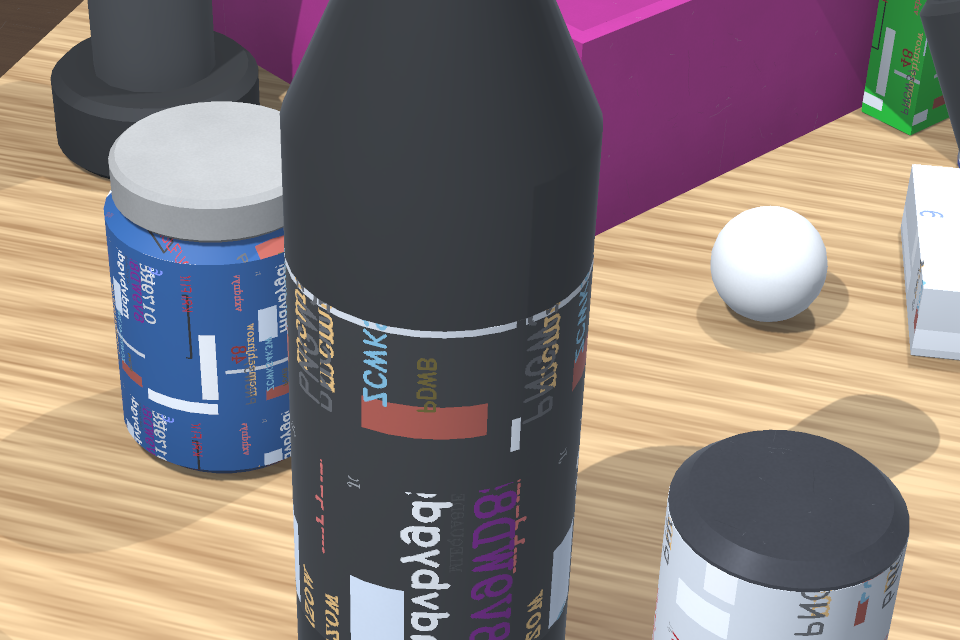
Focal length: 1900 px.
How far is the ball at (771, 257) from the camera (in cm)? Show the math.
Physical size ≈ 4.2 cm
Opposite edges: (743, 315), (794, 212)
Size in pixels = √((794 − 743)² + (315 − 212)²) = 115 px
Distance = focal length × physical size ÷ size in pixels = 1900 × 4.2 ÷ 115 = 69.4 cm
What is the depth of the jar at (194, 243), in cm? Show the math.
Physical size ≈ 11.9 cm
Opposite edges: (190, 104), (202, 471)
Size in pixels = √((202 − 190)² + (471 − 104)²) = 367 px
Distance = focal length × physical size ÷ size in pixels = 1900 × 11.9 ÷ 367 = 61.6 cm
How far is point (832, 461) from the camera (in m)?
0.43
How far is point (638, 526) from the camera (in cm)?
61.2
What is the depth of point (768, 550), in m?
0.40
